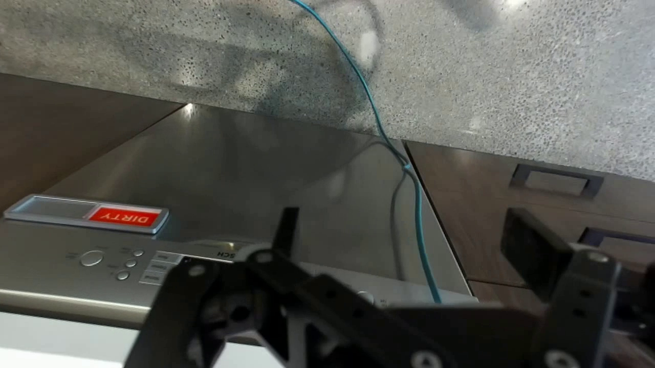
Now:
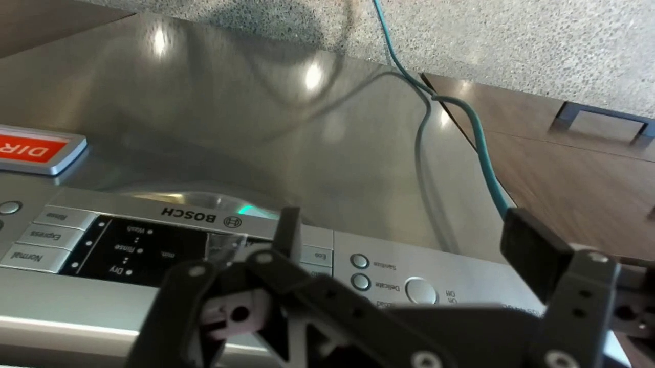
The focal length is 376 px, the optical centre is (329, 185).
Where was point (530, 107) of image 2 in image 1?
[493, 167]
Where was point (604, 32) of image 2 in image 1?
[555, 104]
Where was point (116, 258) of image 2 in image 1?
hidden
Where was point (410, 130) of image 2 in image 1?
[384, 193]
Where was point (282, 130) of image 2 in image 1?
[289, 197]
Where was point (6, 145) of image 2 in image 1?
[125, 216]
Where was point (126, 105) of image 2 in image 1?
[186, 184]
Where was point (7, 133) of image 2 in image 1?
[124, 208]
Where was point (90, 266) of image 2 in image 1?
hidden
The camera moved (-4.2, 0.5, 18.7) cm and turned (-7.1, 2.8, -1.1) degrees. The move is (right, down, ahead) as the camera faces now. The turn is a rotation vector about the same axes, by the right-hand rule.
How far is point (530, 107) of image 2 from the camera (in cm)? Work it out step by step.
Same point in image 1: (493, 167)
Lens distortion: small
Without the rotation = (493, 167) rotated by (7.1, -2.8, 1.1) degrees = (474, 124)
Shift in x = 474 - 530 = -56 px
Pixels from centre = 474 - 329 = 145 px
Depth = (focal length * move right - pixels from centre * move ahead) / shift = (376 * (-4.2) - 145 * 18.7) / (-56) = (-1579.2 - 2711.5) / (-56) = -4290.7 / (-56) = 76.6 cm
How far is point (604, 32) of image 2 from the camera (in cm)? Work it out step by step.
Same point in image 1: (555, 104)
Lens distortion: small
Without the rotation = (555, 104) rotated by (7.1, -2.8, 1.1) degrees = (540, 61)
Shift in x = 540 - 604 = -64 px
Pixels from centre = 540 - 329 = 211 px
Depth = (focal length * move right - pixels from centre * move ahead) / shift = (376 * (-4.2) - 211 * 18.7) / (-64) = (-1579.2 - 3945.7) / (-64) = -5524.9 / (-64) = 86.3 cm
